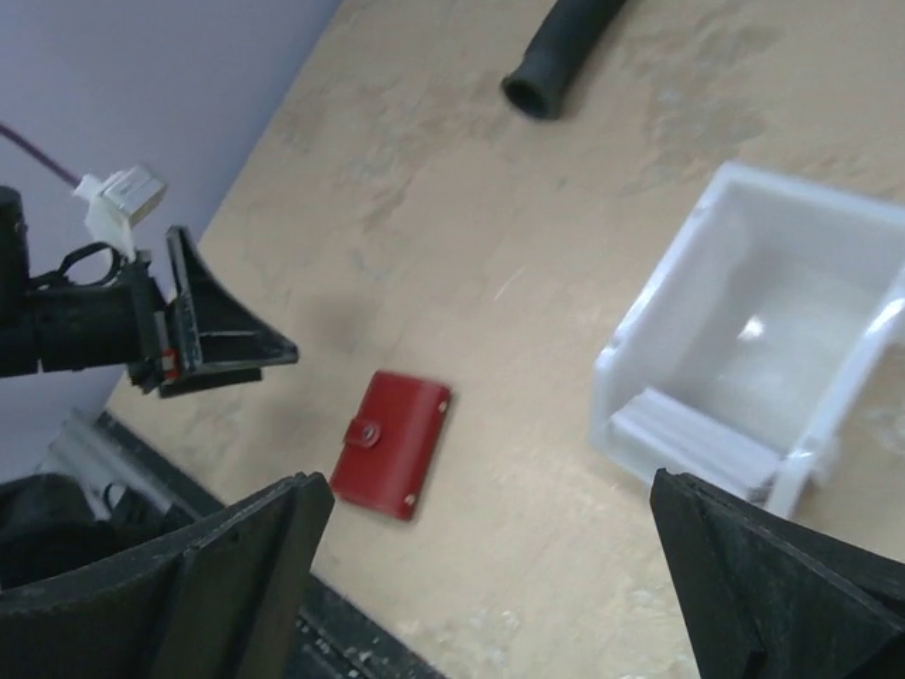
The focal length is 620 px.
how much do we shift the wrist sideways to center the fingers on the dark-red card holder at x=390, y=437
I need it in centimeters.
left 7.8
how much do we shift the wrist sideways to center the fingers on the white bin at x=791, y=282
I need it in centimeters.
right 18.8
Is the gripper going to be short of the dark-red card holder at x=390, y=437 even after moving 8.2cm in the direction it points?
Yes
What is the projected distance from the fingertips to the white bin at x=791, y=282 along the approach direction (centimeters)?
21.1
